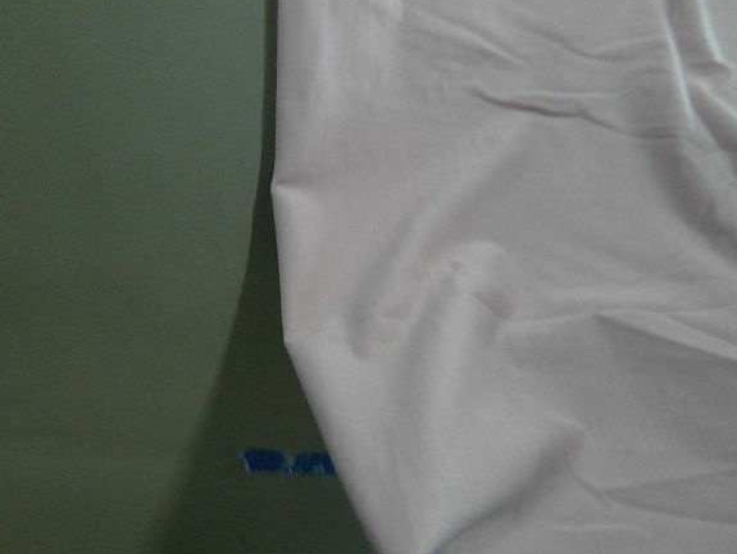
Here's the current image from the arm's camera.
Q: Verify: pixel 124,350 has smaller depth from the camera than pixel 609,104. True or false?
A: True
Q: I want to know how far pixel 471,90 is from the camera. In millimeters, please.
A: 320
Q: What depth does the camera see pixel 17,109 at? In millimeters, please.
A: 260
Q: Pixel 249,140 — depth? In millimeters, please.
A: 287
Q: Need depth of pixel 215,477 from the camera. In millimeters, please.
A: 278
Q: What distance separates pixel 139,350 from the camera? In millimeters, please.
A: 272
Q: Not the pixel distance, the real one: how far is pixel 17,109 from pixel 215,477? In millimeters, please.
A: 188
Q: how far pixel 609,104 from pixel 124,350
In millimeters, please.
A: 291
